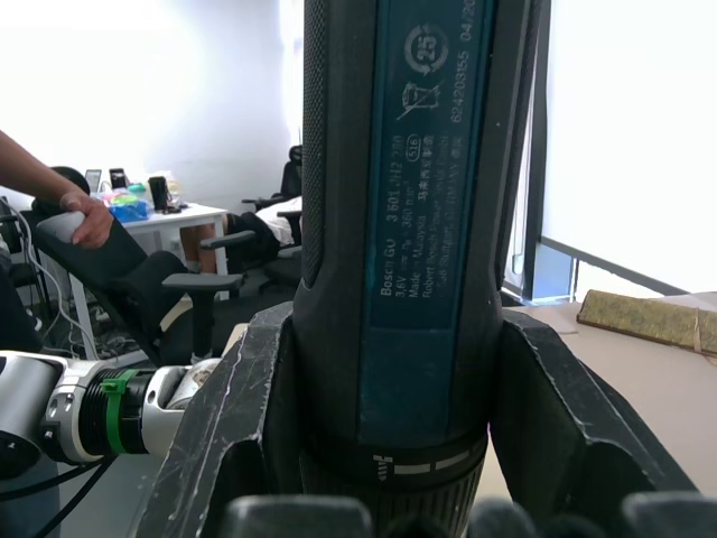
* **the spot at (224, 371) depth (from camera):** 6.6 cm
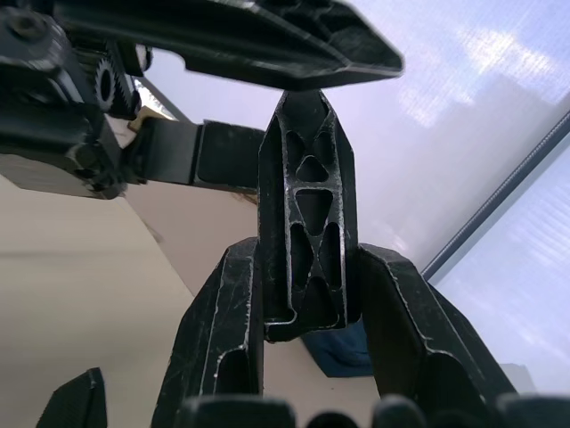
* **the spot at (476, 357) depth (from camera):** 5.9 cm
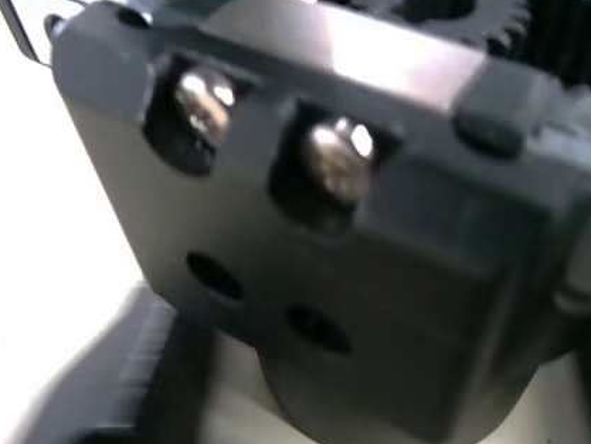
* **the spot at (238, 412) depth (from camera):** 8.5 cm
